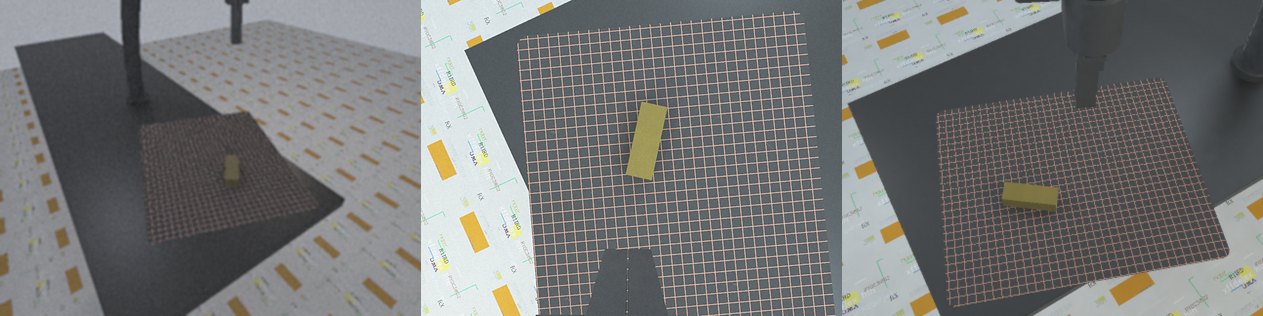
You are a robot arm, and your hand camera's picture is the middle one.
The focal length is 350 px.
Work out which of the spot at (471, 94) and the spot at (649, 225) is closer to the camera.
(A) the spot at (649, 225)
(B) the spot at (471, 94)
A
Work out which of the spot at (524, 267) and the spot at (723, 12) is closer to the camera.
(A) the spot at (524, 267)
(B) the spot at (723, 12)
B
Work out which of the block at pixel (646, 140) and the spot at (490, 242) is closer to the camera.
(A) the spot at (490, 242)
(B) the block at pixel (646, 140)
B
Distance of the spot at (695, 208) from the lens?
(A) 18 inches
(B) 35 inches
A
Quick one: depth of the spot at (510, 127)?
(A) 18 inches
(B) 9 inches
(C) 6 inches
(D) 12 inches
A
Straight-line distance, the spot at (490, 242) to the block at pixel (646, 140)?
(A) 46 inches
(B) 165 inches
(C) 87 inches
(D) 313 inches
A
